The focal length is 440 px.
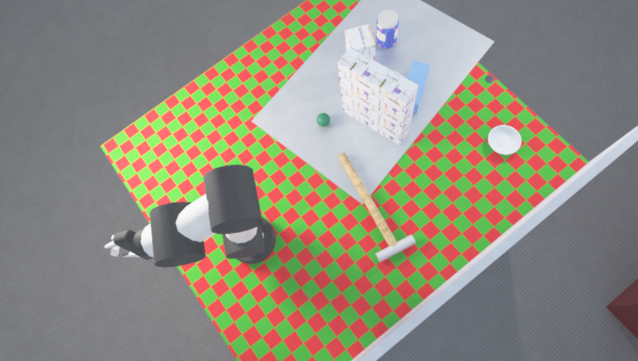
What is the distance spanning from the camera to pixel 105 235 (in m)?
2.261

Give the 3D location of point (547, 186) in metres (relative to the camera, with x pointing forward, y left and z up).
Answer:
(1.215, -0.635, -0.018)

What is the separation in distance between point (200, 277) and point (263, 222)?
239 mm

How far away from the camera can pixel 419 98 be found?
1277mm

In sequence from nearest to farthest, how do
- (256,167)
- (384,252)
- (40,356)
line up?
(384,252), (256,167), (40,356)

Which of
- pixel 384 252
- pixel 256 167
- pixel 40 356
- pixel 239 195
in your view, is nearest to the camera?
pixel 239 195

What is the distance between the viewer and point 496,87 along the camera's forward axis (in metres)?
1.325

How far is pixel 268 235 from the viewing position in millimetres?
1223

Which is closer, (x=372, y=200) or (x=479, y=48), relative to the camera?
(x=372, y=200)

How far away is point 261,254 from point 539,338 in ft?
4.560

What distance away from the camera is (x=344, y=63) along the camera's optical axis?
1.096 metres

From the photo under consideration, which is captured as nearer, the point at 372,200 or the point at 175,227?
the point at 175,227

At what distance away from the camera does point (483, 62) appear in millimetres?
2333

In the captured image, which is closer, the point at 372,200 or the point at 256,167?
the point at 372,200

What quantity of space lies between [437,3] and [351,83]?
1638 millimetres

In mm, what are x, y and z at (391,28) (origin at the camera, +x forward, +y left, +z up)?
(1312, -218, 458)

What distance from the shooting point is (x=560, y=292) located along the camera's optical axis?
6.358ft

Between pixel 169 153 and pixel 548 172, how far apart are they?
3.698 ft

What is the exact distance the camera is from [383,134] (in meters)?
1.306

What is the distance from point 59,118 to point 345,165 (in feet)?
6.661

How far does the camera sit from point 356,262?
120.7cm

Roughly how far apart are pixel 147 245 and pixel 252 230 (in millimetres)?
237

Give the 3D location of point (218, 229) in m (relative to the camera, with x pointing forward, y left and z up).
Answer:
(0.874, 0.201, -0.099)
